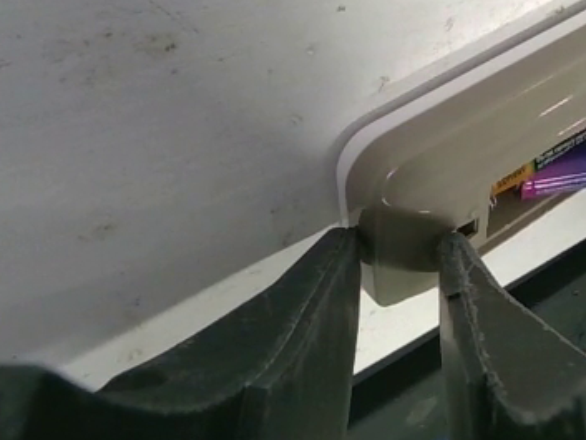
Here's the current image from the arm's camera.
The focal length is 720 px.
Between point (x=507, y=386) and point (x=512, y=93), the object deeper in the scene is point (x=512, y=93).
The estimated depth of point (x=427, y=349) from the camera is 26 centimetres.
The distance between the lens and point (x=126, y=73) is 11 centimetres.
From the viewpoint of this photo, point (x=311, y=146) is 14 centimetres away.
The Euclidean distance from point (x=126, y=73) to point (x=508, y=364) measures 7 centimetres.
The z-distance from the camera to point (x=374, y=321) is 20 centimetres.
